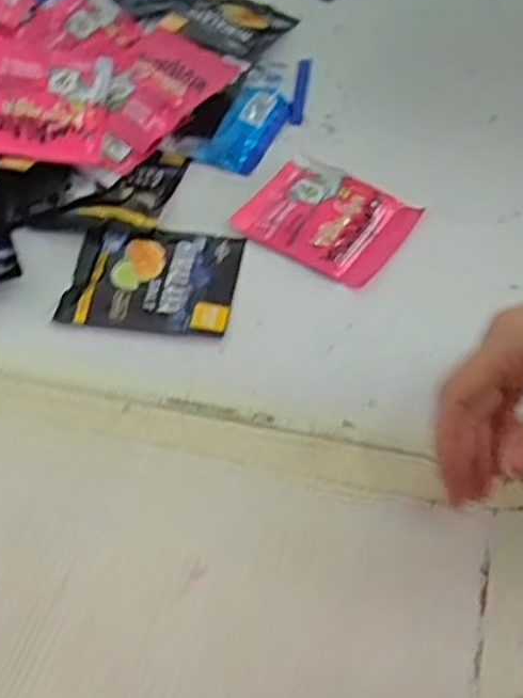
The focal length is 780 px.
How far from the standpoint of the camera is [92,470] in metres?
0.422

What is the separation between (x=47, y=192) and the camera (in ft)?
1.802

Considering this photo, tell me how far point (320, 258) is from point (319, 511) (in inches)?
6.92

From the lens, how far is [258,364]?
46.1 centimetres

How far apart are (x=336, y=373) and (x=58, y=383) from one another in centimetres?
16.2

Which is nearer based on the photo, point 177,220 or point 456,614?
point 456,614

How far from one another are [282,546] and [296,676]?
0.060 metres

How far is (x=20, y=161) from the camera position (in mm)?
516

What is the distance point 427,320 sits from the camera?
476 millimetres

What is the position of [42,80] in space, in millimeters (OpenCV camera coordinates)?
(-159, -194, 561)

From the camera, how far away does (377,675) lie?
14.24 inches

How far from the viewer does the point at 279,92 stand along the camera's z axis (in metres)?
0.610

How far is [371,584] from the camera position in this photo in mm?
386

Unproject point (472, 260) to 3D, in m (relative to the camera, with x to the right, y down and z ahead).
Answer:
(0.137, -0.057, 0.499)

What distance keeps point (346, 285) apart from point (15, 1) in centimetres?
38.2

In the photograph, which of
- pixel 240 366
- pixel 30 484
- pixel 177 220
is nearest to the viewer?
pixel 30 484

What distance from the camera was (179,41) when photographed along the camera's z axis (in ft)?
1.972

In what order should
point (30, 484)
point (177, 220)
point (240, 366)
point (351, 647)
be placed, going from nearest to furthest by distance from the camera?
point (351, 647), point (30, 484), point (240, 366), point (177, 220)

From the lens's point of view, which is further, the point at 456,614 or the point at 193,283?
the point at 193,283

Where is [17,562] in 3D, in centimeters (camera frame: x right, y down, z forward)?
(-11.9, 10.4, 39.0)

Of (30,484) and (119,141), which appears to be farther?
(119,141)

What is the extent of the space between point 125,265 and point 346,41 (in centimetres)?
33.3

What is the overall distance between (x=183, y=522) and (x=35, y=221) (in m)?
0.247
